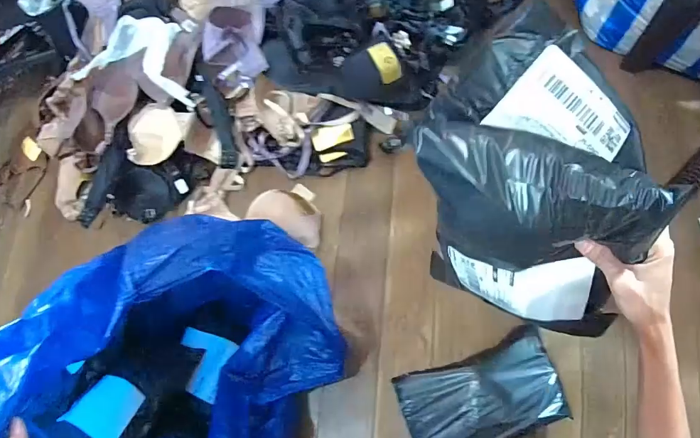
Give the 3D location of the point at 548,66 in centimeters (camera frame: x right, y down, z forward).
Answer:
(14.5, -11.5, 28.5)

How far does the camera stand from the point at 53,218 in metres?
0.829

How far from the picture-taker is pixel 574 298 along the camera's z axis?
15.96 inches

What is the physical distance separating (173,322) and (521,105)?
55.9cm

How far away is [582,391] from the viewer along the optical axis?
0.572 m

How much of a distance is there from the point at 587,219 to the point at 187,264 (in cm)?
41.8

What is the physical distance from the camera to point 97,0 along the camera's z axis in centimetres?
82.4

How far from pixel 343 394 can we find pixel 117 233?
0.539 meters

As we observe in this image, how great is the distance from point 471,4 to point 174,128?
701 millimetres

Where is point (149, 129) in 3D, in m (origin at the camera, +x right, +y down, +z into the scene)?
(-0.390, -0.173, 0.770)

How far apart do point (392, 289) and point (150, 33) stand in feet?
2.115

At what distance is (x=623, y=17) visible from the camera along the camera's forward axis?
749 millimetres

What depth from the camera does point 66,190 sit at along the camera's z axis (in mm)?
824

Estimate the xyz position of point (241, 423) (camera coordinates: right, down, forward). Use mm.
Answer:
(-143, 259, 504)

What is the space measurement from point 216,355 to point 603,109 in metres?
0.577

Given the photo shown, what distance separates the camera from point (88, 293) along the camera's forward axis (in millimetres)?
392

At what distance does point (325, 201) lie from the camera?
0.774 m

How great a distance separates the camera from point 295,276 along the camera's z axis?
0.564 metres
